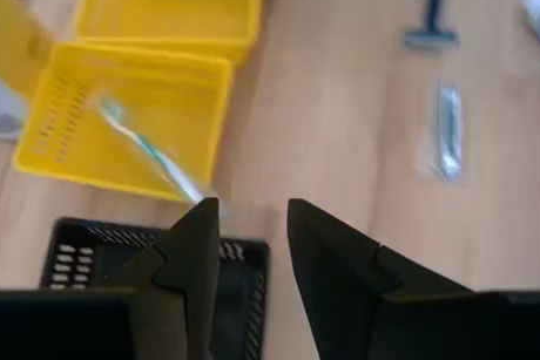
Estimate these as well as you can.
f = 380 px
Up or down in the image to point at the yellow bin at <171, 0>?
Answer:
Up.
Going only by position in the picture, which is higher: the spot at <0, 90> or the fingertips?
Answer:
The spot at <0, 90>.
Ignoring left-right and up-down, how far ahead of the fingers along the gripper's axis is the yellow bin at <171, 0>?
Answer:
12.4 inches.
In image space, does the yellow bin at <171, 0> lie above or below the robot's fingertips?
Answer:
Above.
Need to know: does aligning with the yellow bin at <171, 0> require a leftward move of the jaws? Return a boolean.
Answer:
True
